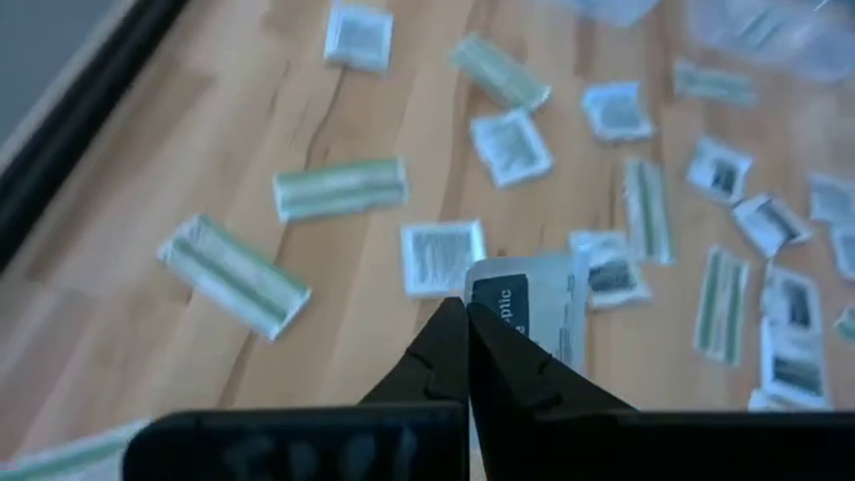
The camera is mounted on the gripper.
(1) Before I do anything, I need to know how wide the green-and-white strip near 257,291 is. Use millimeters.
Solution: 36 mm
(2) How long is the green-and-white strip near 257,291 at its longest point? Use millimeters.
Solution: 89 mm
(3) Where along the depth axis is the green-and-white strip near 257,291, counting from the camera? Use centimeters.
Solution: 25.7 cm
